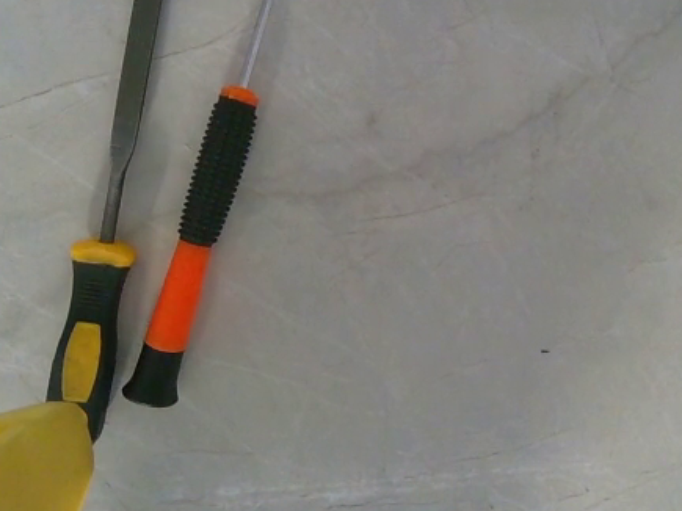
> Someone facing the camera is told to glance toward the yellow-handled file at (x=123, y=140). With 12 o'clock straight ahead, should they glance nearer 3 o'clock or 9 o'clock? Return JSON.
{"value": "3 o'clock"}
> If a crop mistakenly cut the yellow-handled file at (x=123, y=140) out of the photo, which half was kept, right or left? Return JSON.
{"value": "right"}
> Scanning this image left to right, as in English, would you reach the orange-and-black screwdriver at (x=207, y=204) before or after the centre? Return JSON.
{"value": "before"}
